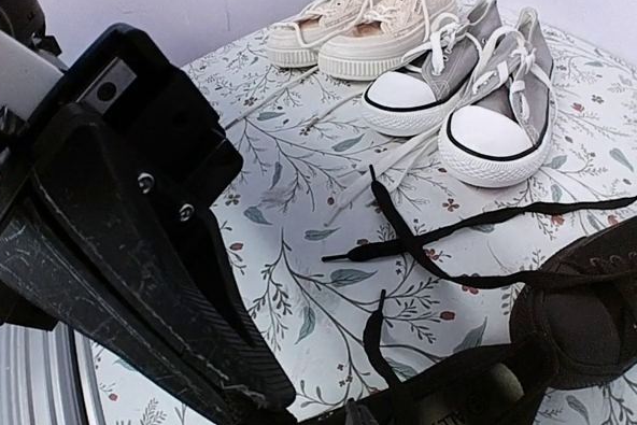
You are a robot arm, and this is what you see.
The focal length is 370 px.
Judging by the photo, is the flowered table cover near (310, 307) more to the left or more to the right than the dark shoe near (588, 323)?
A. left
B. right
A

In camera depth, does carrying the flowered table cover near (310, 307) to the dark shoe near (588, 323) take it farther from the lens or closer to the lens?
A. closer
B. farther
A

